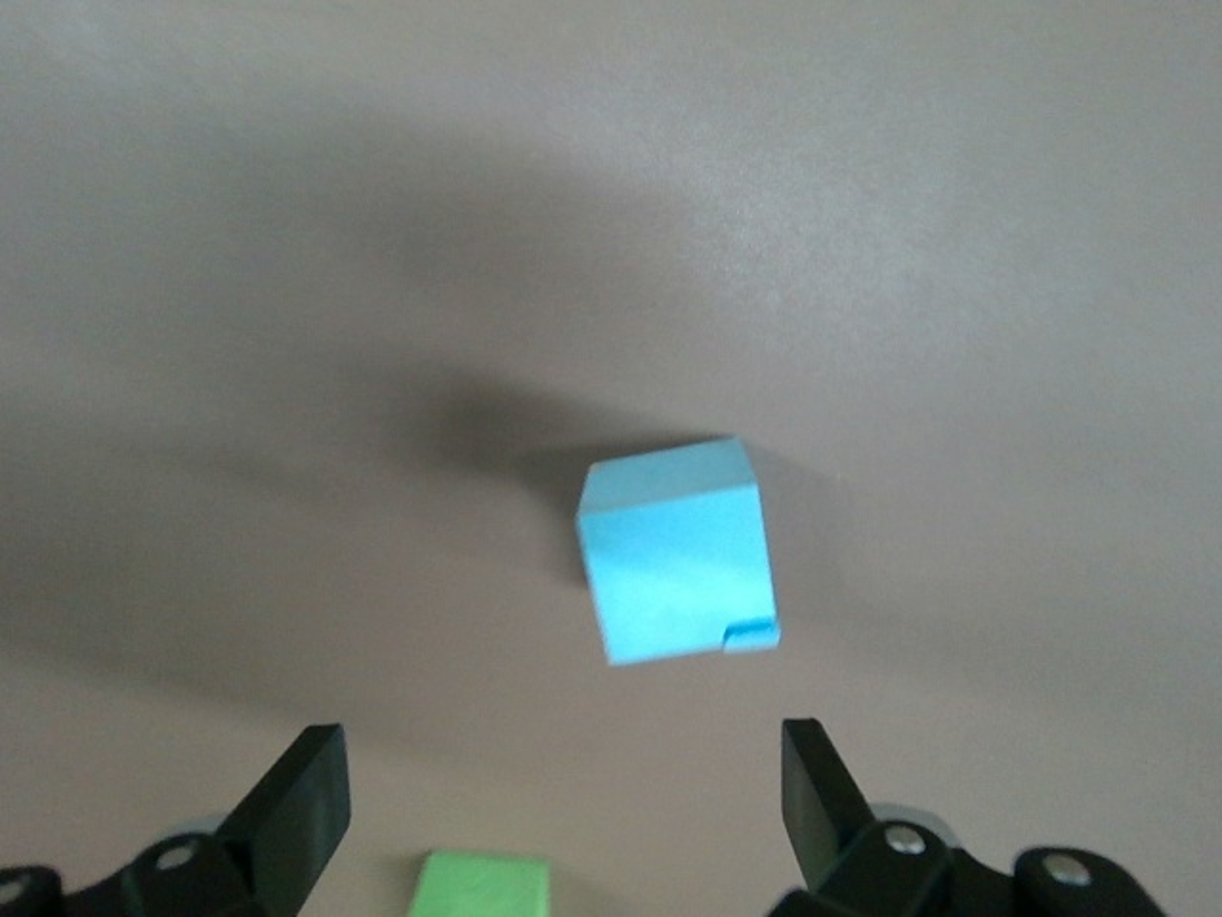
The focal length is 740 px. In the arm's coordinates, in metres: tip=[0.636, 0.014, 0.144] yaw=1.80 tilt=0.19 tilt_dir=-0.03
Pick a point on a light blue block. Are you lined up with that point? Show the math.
Light blue block: pixel (673, 535)
Spot straight below the gripper: (595, 550)
Offset right in the picture ≈ 0.026 m
Offset up in the picture ≈ 0.005 m
Picture right, in the arm's axes = (cos(yaw), sin(yaw)) = (cos(1.80), sin(1.80)) = (-0.227, 0.974)
Picture up, in the arm's axes = (-sin(yaw), cos(yaw)) = (-0.974, -0.227)
Move = offset right * picture right + offset up * picture up = 0.026 * (-0.227, 0.974) + 0.005 * (-0.974, -0.227) = (-0.011, 0.024) m
Target = tip + move = (0.636, 0.014) + (-0.011, 0.024) = (0.625, 0.038) m
Distance to move = sqrt((-0.011)^2 + 0.024^2) = 0.026 m
Lined up (within 0.02 m)? 0.026 >= 0.02, so no
